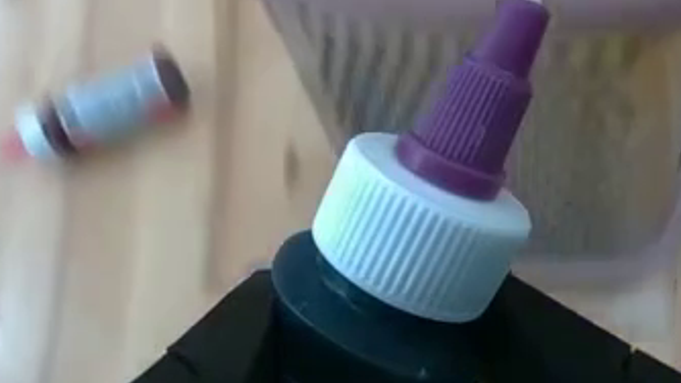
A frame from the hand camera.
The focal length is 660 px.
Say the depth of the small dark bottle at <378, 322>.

around 8.1 centimeters

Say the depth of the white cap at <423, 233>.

around 7.8 centimeters

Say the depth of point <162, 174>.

around 37.3 centimeters

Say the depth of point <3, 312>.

around 37.7 centimeters

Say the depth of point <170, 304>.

around 34.9 centimeters

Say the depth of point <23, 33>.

around 43.5 centimeters

